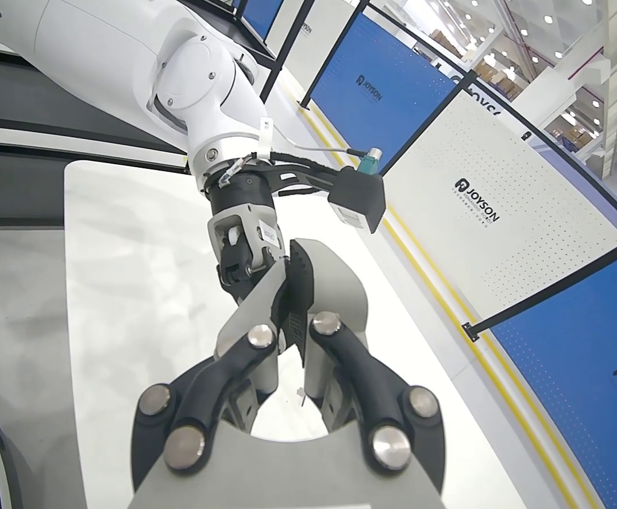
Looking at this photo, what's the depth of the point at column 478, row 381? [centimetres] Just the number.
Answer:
160
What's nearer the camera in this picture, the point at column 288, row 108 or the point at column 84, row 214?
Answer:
point at column 84, row 214
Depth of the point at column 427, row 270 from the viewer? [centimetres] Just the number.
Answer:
182
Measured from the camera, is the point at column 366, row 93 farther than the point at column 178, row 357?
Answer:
Yep.
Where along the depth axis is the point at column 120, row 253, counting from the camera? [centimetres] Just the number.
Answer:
34
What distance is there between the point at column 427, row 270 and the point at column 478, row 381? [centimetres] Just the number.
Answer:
68
